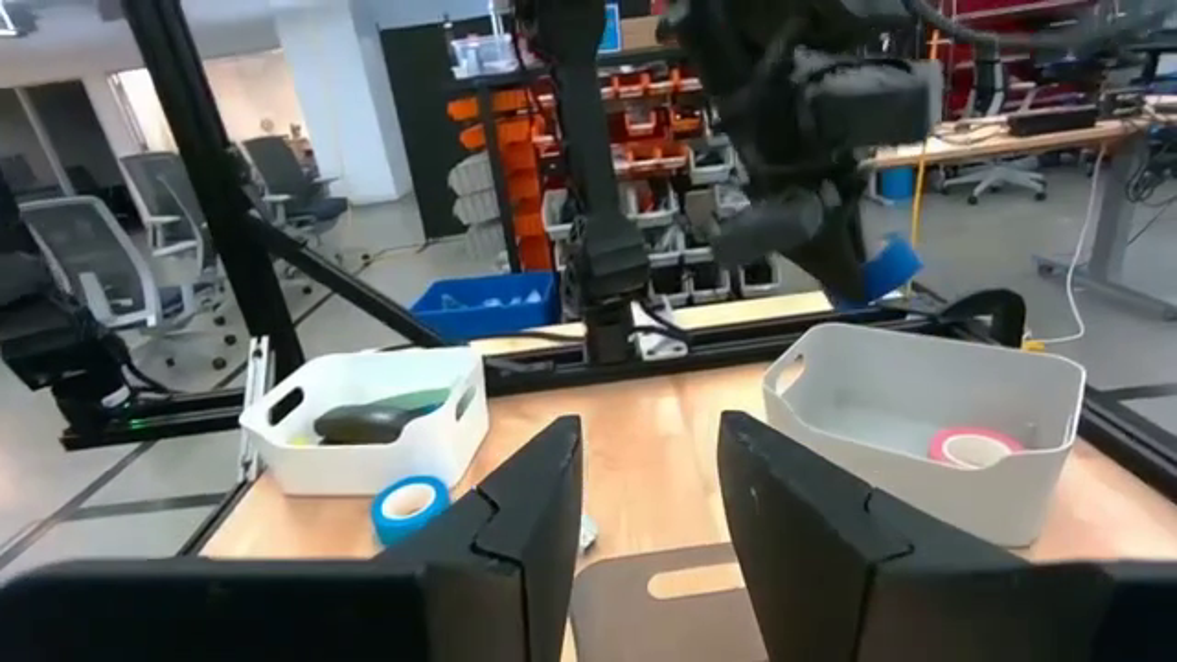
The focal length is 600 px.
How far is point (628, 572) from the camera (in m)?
0.33
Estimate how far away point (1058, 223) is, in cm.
338.4
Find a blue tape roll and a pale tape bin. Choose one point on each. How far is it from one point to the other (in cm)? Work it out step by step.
Blue tape roll: pixel (414, 499), depth ≈ 47.8 cm
Pale tape bin: pixel (357, 377), depth ≈ 61.8 cm
Difference in the image plane ≈ 13.4 cm
Depth difference = 61.8 - 47.8 = 14.0 cm
Total distance = √(difference in the image plane² + depth difference²) = √(13.4² + 14.0²) = 19.4 cm
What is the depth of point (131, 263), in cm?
286.5
